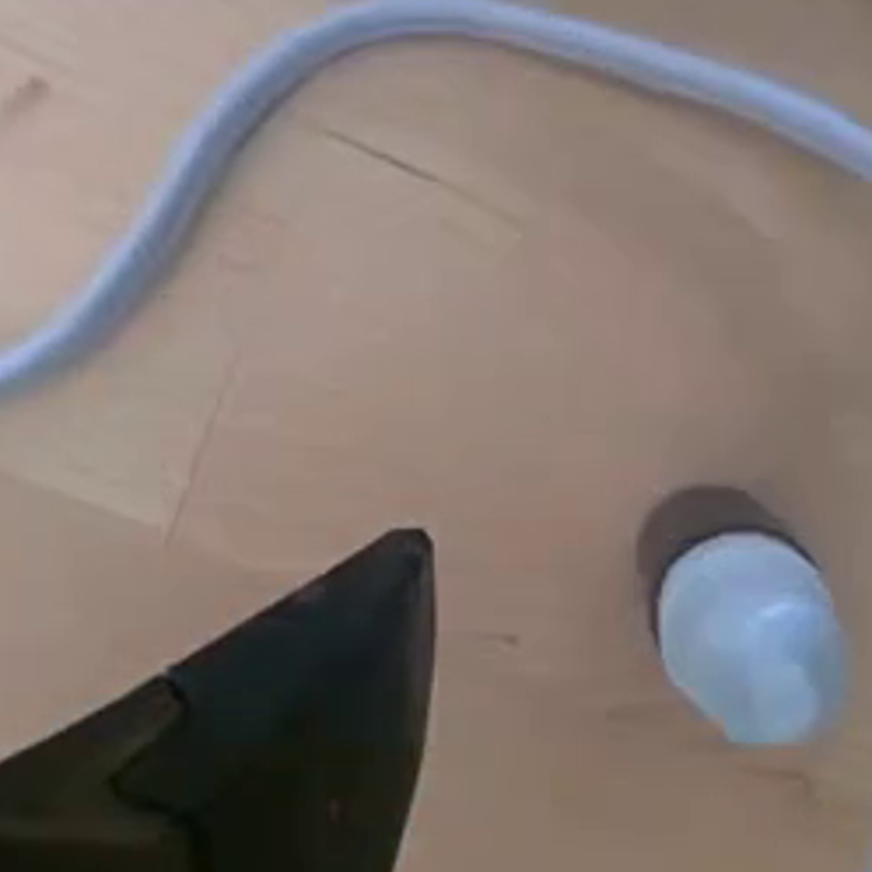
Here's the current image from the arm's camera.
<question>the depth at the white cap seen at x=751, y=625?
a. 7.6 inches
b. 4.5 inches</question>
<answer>b. 4.5 inches</answer>
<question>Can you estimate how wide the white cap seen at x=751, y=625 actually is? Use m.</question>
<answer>0.019 meters</answer>
